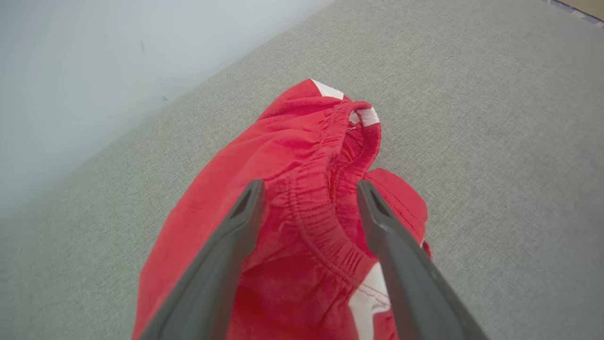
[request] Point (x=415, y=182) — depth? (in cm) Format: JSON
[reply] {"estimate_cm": 19.8}
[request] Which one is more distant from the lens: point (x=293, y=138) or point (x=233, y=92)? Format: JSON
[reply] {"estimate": "point (x=233, y=92)"}
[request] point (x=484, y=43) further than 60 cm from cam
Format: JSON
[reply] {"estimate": false}
